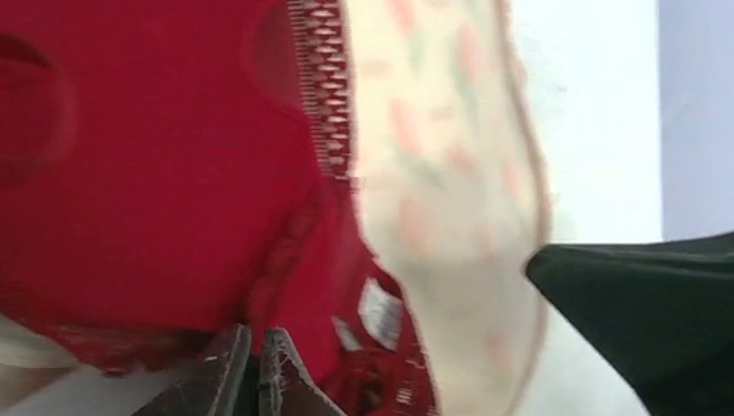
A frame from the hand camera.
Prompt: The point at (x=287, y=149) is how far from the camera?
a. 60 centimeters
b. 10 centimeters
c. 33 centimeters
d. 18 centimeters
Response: d

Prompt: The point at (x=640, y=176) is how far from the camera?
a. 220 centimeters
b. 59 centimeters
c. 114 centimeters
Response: b

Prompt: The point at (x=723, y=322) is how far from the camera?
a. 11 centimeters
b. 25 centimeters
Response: b

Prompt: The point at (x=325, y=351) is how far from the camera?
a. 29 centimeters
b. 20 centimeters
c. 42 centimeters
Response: b

